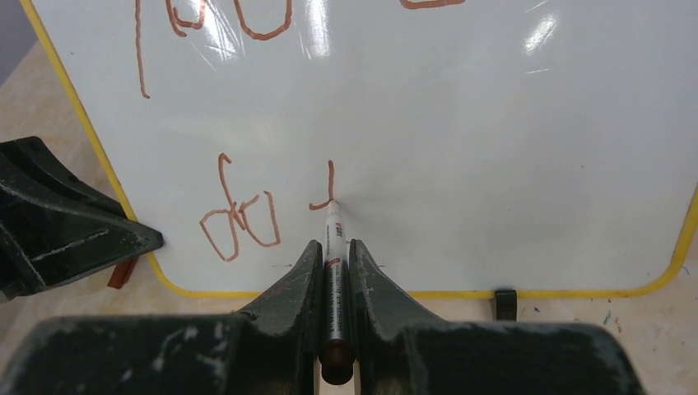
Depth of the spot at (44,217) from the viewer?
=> Its depth is about 23.5 centimeters.
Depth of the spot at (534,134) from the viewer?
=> Its depth is about 18.3 centimeters.
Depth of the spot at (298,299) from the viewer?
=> Its depth is about 8.7 centimeters.
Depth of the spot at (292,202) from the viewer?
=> Its depth is about 22.7 centimeters.
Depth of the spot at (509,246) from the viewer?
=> Its depth is about 21.7 centimeters.
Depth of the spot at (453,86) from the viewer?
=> Its depth is about 17.9 centimeters.
